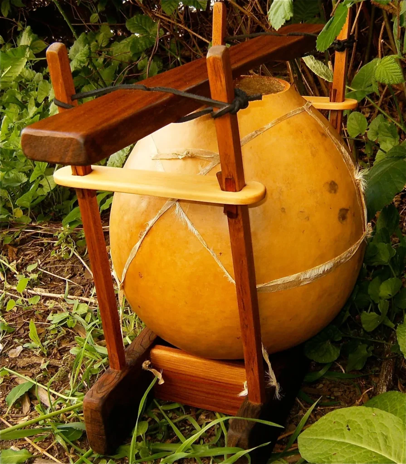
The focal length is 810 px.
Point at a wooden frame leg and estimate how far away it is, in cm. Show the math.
Pixel: (237, 220)
Opposite edges: (217, 45), (259, 402)
Apparent size = sqrt((259 - 217)^2 + (402 - 45)^2) = 359 px
Actual size ≈ 40.5 cm
Distance from the camera = focal length * actual size / apparent size = 810 * 40.5 / 359 = 91.4 cm
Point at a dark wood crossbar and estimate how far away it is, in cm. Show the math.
Pixel: (147, 108)
Opposite edges: (28, 156), (321, 26)
Apparent size = sqrt((321 - 28)^2 + (156 - 26)^2) = 321 px
Actual size ≈ 32.8 cm
Distance from the camera = focal length * actual size / apparent size = 810 * 32.8 / 321 = 82.8 cm
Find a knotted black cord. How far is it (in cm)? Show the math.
Pixel: (225, 108)
Opposite edges: (56, 103), (355, 41)
Apparent size = sqrt((355 - 56)^2 + (103 - 41)^2) = 305 px
Actual size ≈ 32.4 cm
Distance from the camera = focal length * actual size / apparent size = 810 * 32.4 / 305 = 86.0 cm
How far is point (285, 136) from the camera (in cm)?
103.2
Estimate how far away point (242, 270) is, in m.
0.936
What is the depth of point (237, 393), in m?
1.124
